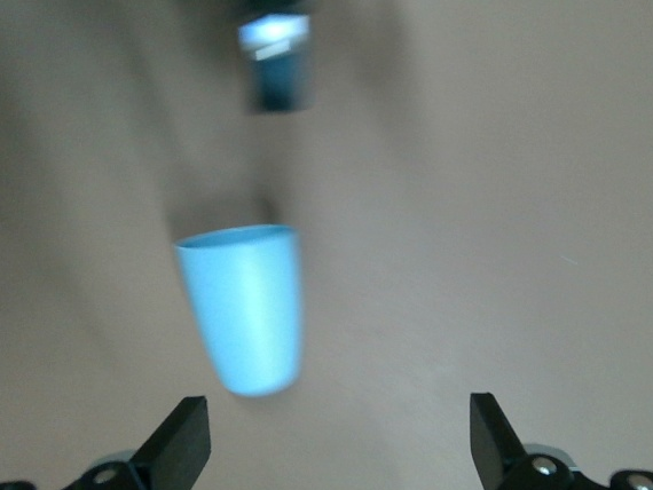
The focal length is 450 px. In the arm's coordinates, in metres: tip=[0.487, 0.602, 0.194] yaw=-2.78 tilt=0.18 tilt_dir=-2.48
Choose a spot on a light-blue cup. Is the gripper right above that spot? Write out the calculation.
Light-blue cup: pixel (241, 273)
Spot straight below the gripper: (312, 300)
Gap right in the picture ≈ -0.046 m
Gap up in the picture ≈ 0.034 m
Picture right, in the arm's axes = (cos(yaw), sin(yaw)) = (cos(-2.78), sin(-2.78)) = (-0.935, -0.354)
Picture up, in the arm's axes = (-sin(yaw), cos(yaw)) = (0.354, -0.935)
Move = gap right × picture right + gap up × picture up = -0.046 × (-0.935, -0.354) + 0.034 × (0.354, -0.935) = (0.055, -0.016) m
New position = tip + move = (0.487, 0.602) + (0.055, -0.016) = (0.542, 0.586) m
Length of the move = √(0.055² + (-0.016)²) = 0.057 m
Lined up (within 0.02 m)? 0.057 ≥ 0.02, so no
